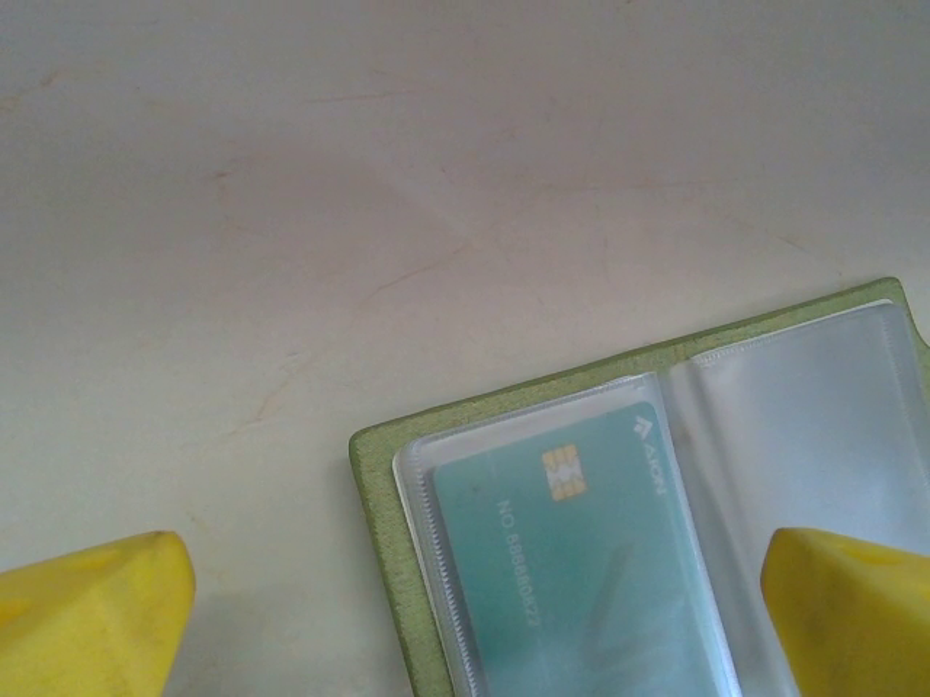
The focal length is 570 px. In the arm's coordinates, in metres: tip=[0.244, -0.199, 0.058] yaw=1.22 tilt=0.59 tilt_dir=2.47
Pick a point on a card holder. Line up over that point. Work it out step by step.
Card holder: pixel (381, 552)
Spot straight below the gripper: (449, 528)
Offset right in the picture ≈ -0.014 m
Offset up in the picture ≈ -0.006 m
Picture right, in the arm's axes = (cos(yaw), sin(yaw)) = (cos(1.22), sin(1.22)) = (0.344, 0.939)
Picture up, in the arm's axes = (-sin(yaw), cos(yaw)) = (-0.939, 0.344)
Move = offset right × picture right + offset up × picture up = -0.014 × (0.344, 0.939) + (-0.006) × (-0.939, 0.344) = (0.001, -0.015) m
Target = tip + move = (0.244, -0.199) + (0.001, -0.015) = (0.245, -0.214) m
Length of the move = √(0.001² + (-0.015)²) = 0.015 m
Lined up already (within 0.02 m)? 0.015 < 0.02, so yes
